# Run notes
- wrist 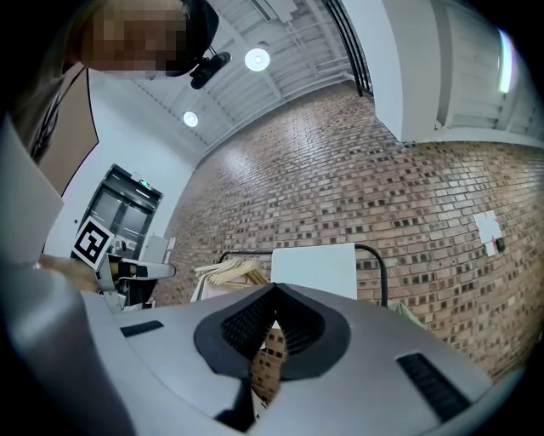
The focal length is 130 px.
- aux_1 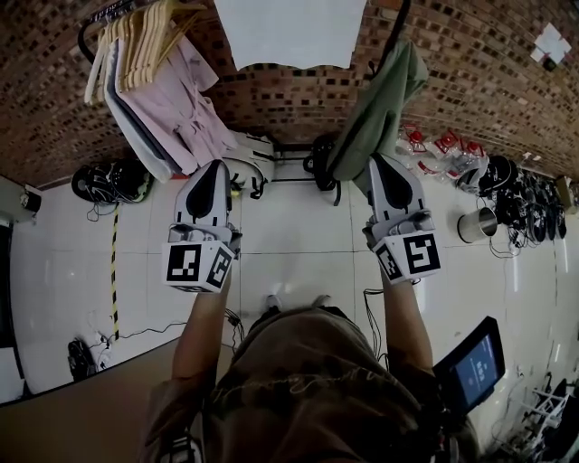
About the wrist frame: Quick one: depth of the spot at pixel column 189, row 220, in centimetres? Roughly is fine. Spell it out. Two hundred forty-three centimetres.
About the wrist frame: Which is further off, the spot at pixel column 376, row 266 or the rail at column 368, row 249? The spot at pixel column 376, row 266.
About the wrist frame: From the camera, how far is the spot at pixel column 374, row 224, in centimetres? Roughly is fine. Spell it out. Seventy-four centimetres.
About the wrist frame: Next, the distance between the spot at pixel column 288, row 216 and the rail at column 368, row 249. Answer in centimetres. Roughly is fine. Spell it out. Seventy-five centimetres.
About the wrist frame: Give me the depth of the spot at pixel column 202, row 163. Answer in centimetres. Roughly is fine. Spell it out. Four hundred twenty-seven centimetres.
